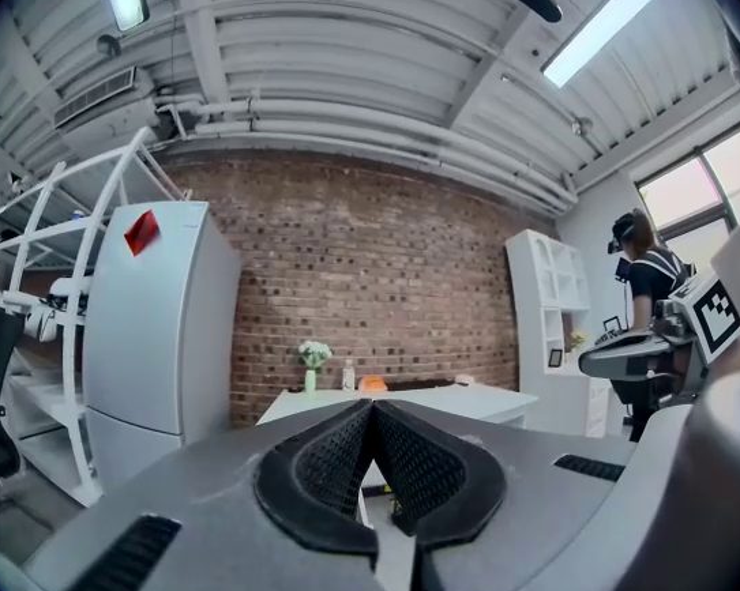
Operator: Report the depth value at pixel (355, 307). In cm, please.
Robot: 128.2
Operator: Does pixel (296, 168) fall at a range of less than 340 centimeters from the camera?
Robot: yes
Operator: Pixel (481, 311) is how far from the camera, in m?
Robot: 1.504
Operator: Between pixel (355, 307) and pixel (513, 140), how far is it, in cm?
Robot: 221.5
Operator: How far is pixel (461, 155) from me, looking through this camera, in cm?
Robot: 146.2
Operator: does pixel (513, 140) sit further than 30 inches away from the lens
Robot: yes
